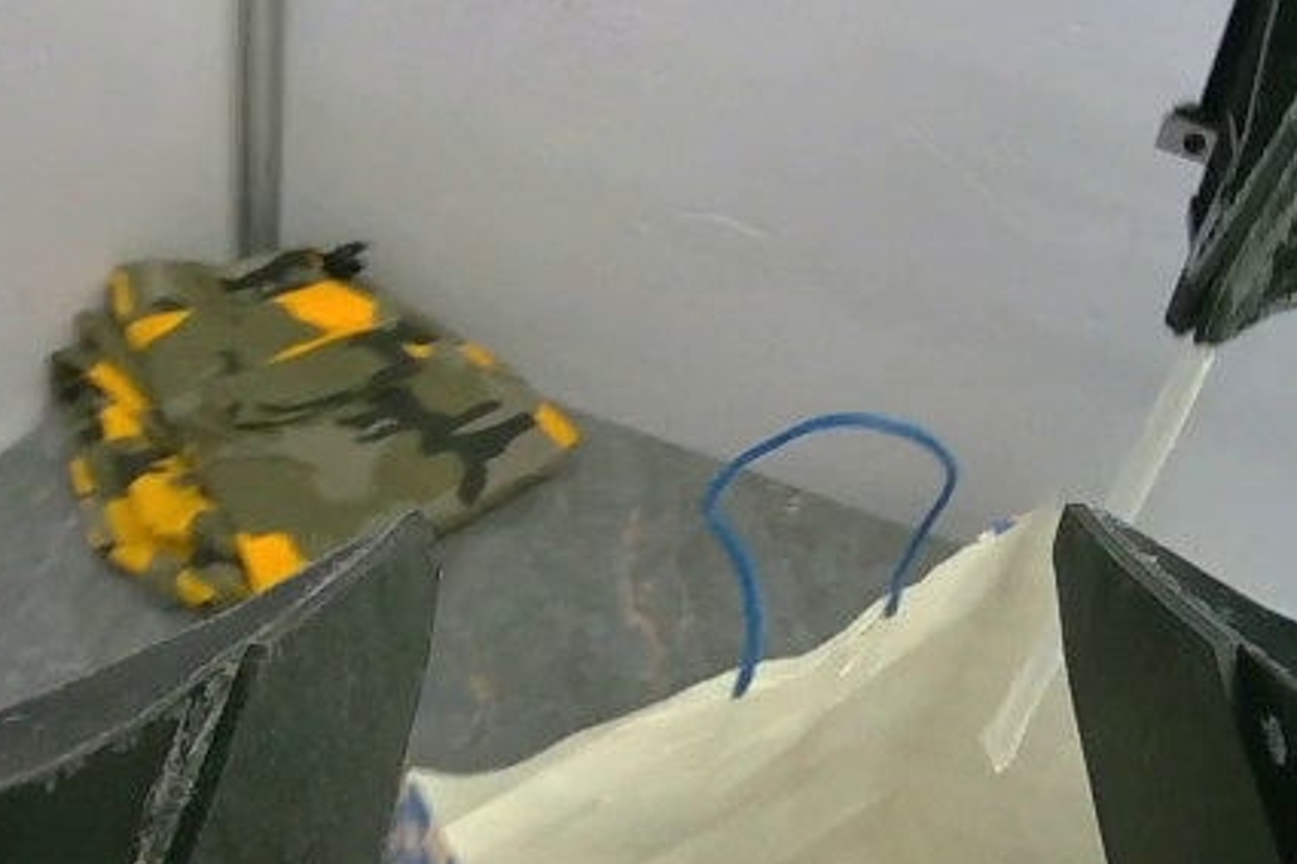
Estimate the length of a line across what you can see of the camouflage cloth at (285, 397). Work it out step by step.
Physical size ≈ 25.8 cm
Edges: (67, 470), (461, 340)
Apparent size = √((461 − 67)² + (470 − 340)²) = 415 px
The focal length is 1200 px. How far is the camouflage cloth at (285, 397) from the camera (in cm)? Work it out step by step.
Distance from the camera = focal length × physical size ÷ apparent size = 1200 × 25.8 ÷ 415 = 74.6 cm
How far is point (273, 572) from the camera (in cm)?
66.4
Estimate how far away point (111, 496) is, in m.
0.704
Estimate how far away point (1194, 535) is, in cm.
88.4
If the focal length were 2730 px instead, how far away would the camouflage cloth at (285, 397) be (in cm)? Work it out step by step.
Distance from the camera = focal length × physical size ÷ apparent size = 2730 × 25.8 ÷ 415 = 169.7 cm
